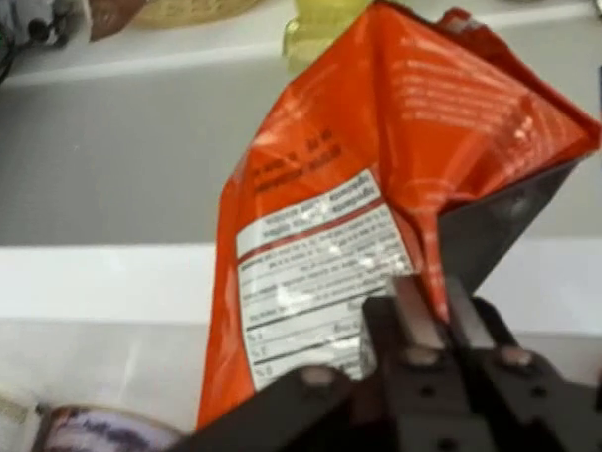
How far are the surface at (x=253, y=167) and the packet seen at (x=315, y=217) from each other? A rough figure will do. Close to 2 cm.
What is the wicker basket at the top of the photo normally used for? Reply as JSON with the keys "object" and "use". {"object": "wicker basket", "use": "holding or carrying things"}
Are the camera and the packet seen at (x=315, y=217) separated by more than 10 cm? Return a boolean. True
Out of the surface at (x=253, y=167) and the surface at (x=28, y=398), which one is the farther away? The surface at (x=28, y=398), by depth.
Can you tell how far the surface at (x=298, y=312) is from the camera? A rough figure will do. I'd say 17 cm.
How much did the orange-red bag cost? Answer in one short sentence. I can't tell the bag's price from this photo.
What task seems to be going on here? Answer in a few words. Gripping and moving a bag
